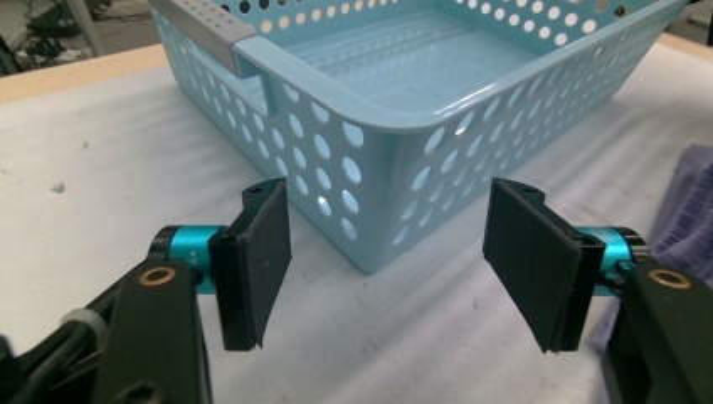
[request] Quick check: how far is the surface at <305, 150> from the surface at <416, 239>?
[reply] About 6.8 centimetres.
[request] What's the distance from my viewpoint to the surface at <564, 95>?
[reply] About 17.9 centimetres.
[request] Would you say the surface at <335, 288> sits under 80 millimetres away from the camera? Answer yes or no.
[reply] No.
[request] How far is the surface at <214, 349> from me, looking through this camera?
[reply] About 12.3 centimetres.
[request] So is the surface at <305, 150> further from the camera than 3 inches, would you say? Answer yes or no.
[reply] Yes.
